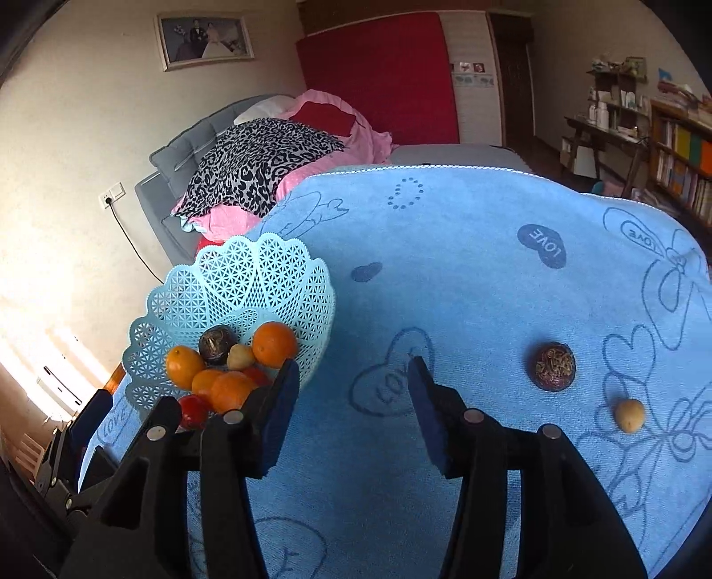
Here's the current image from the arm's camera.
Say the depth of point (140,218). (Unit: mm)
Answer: 1291 millimeters
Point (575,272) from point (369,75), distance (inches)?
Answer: 135.5 inches
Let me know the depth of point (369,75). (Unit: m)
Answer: 2.495 meters
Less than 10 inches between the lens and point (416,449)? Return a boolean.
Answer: true
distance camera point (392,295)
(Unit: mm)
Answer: 256 millimeters
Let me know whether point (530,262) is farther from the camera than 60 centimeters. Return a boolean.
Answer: false
